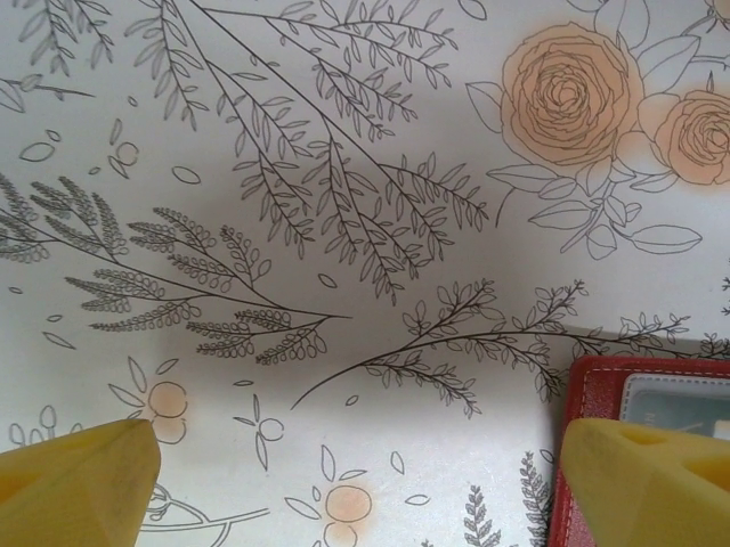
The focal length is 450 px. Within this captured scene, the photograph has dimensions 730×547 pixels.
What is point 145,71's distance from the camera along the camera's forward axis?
0.387 ft

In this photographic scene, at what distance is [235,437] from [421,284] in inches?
2.63

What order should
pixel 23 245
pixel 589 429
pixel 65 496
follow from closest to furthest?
1. pixel 65 496
2. pixel 589 429
3. pixel 23 245

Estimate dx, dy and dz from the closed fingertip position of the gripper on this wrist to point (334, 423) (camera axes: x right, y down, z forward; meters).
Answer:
(-0.011, 0.007, 0.030)

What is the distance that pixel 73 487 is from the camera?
0.06 m

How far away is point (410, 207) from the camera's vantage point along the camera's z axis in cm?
12.2

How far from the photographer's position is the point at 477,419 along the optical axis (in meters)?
0.12

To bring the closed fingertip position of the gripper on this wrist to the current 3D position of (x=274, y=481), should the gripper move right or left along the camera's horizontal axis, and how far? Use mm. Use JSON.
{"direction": "left", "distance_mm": 28}

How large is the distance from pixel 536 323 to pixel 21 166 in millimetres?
147

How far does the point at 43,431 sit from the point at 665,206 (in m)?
0.18

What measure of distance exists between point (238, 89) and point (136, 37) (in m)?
0.03

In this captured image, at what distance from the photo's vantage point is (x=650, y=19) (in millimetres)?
123

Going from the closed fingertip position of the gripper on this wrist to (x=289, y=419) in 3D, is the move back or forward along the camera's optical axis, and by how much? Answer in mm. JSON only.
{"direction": "forward", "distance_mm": 29}

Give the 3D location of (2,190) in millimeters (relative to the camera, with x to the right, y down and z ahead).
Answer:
(-98, -22, 118)

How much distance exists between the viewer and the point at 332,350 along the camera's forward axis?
0.403 feet

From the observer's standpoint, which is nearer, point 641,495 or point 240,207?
point 641,495

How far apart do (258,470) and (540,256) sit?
3.88 inches

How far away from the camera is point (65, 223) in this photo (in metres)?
0.12

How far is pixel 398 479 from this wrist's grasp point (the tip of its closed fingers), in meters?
0.04

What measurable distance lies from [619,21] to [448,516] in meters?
0.15

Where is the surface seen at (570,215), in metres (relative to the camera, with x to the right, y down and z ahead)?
(0.057, -0.016, 0.124)

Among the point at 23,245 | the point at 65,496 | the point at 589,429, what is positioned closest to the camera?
the point at 65,496

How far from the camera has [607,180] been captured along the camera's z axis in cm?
12.4

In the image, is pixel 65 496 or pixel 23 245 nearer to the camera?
pixel 65 496

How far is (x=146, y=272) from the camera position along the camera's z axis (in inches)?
4.72

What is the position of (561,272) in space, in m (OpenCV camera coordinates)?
(0.054, 0.000, 0.124)
